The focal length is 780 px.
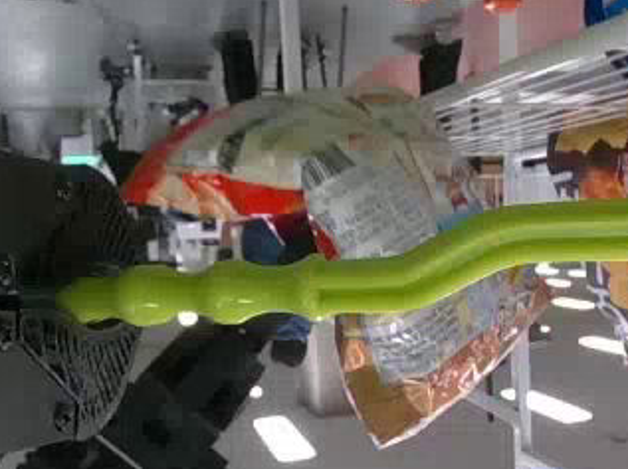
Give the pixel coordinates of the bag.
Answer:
(405,230)

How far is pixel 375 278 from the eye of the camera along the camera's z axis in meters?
0.150

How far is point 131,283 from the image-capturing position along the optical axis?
15.5 centimetres

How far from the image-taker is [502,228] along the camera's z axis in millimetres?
140

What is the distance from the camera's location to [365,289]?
0.494ft

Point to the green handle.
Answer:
(424, 276)
